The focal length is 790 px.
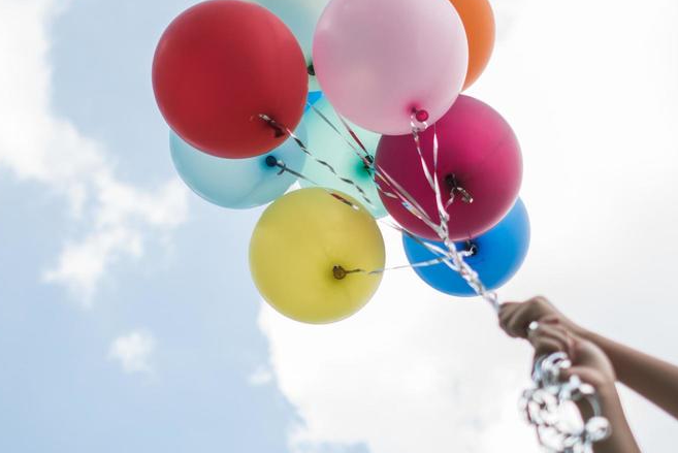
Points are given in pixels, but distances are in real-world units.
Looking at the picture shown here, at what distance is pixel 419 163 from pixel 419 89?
0.25 metres

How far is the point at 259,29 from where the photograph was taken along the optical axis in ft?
9.13

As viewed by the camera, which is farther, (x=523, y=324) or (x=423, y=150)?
(x=423, y=150)

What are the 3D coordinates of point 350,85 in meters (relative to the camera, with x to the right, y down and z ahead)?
(0.04, -0.48, 2.74)

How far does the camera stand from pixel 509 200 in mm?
2879

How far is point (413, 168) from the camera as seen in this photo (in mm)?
2797

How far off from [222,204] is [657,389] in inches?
91.9

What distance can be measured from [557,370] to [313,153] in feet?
7.25

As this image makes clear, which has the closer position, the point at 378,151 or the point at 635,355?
the point at 635,355

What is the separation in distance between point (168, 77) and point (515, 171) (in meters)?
1.27

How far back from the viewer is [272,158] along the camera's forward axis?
3.38 meters

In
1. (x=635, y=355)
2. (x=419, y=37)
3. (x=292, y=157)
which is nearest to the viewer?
(x=635, y=355)

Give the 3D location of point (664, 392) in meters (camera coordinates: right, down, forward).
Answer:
(0.63, 0.32, 1.48)

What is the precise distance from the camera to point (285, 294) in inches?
120

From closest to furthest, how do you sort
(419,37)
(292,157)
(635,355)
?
(635,355) < (419,37) < (292,157)

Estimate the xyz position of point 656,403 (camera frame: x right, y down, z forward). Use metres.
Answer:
(0.62, 0.35, 1.49)

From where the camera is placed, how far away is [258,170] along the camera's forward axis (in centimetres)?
338

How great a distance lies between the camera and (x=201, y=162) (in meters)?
3.38

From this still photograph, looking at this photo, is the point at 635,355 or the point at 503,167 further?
the point at 503,167

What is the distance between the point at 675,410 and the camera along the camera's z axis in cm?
147

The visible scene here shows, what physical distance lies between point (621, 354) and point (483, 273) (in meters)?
1.56

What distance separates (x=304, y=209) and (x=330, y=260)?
0.22 m

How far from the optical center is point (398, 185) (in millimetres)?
2794
